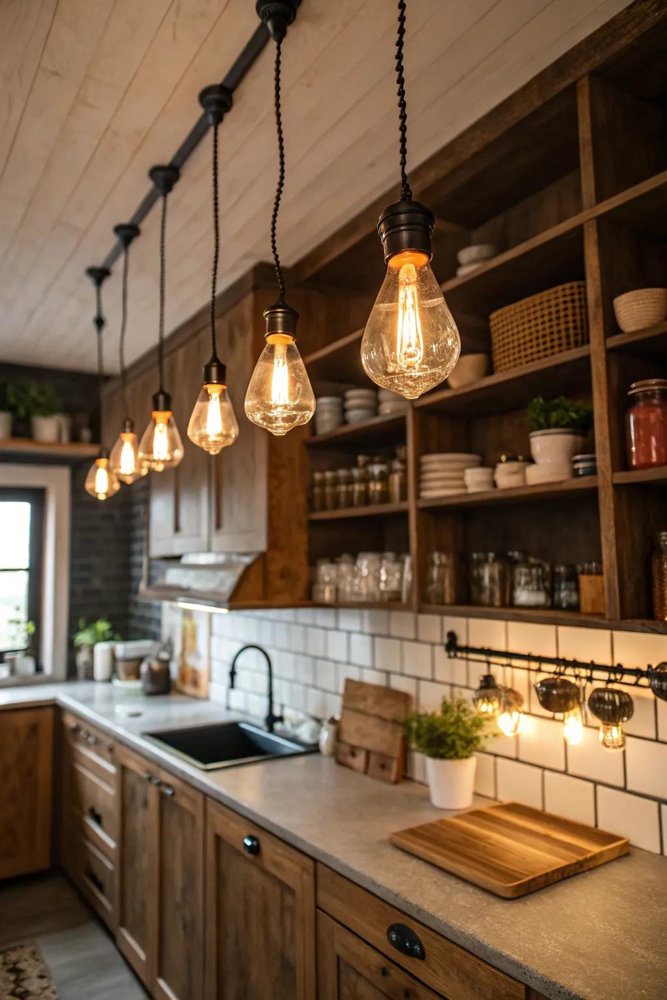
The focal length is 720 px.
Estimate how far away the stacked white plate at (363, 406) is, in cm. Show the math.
Edge pixels: (360, 388), (360, 424)
Physical size ≈ 12.6 cm
Size in the image = 424 − 388 = 36 px
Distance from the camera = focal length × physical size / size in the image = 720 × 12.6 / 36 = 252.0 cm
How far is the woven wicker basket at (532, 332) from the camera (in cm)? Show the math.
Edge pixels: (490, 343), (586, 311)
Physical size ≈ 24.8 cm
Size in the image = √((586 − 490)² + (343 − 311)²) = 101 px
Distance from the camera = focal length × physical size / size in the image = 720 × 24.8 / 101 = 176.8 cm
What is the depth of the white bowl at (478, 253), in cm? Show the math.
Edge pixels: (456, 258), (494, 249)
Physical size ≈ 10.8 cm
Size in the image = √((494 − 456)² + (258 − 249)²) = 39 px
Distance from the camera = focal length × physical size / size in the image = 720 × 10.8 / 39 = 199.4 cm
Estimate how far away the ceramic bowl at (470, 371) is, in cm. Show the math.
Edge pixels: (447, 380), (489, 366)
Physical size ≈ 12.3 cm
Size in the image = √((489 − 447)² + (380 − 366)²) = 44 px
Distance from the camera = focal length × physical size / size in the image = 720 × 12.3 / 44 = 201.3 cm
